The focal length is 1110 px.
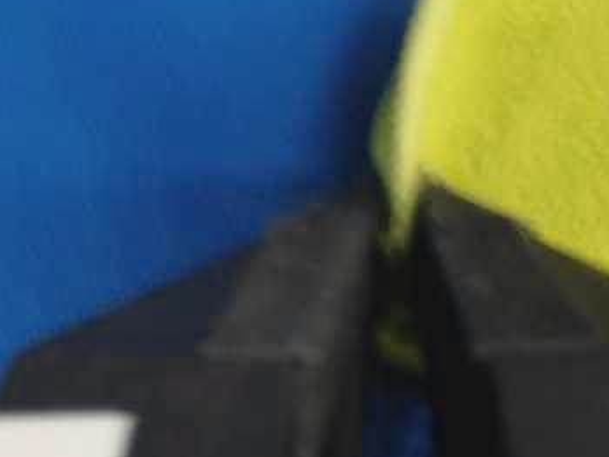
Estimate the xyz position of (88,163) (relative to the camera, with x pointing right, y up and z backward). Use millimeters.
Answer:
(-33, 10, -171)

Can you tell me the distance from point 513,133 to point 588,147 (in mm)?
12

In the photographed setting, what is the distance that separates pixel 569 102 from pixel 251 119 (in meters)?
0.050

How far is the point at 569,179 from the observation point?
17.0 cm

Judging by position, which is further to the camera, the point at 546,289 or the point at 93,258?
the point at 93,258

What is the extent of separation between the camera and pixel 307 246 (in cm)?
11.4

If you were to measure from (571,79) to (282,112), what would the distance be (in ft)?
0.150

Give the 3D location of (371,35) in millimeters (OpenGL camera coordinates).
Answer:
(11, 31, -176)

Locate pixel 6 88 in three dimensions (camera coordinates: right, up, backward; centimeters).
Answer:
(-4.6, 2.2, -17.5)

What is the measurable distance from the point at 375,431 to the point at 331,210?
0.142 ft

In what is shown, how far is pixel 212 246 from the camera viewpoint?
0.166 meters

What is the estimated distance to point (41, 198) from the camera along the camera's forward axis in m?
0.170

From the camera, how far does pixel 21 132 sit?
6.81 inches

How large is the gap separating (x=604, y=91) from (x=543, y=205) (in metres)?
0.021

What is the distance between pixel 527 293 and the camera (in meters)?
0.096

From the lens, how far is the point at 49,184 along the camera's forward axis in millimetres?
170

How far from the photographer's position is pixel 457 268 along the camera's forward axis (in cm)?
10.5

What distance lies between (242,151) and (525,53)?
0.156 feet

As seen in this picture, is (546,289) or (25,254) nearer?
(546,289)

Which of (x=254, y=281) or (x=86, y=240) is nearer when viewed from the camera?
(x=254, y=281)

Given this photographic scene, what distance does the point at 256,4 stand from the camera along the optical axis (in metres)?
0.178
